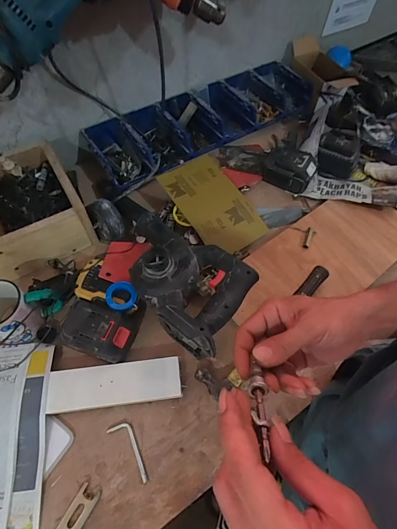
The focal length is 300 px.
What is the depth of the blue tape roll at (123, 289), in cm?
52.7
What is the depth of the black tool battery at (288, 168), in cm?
72.0
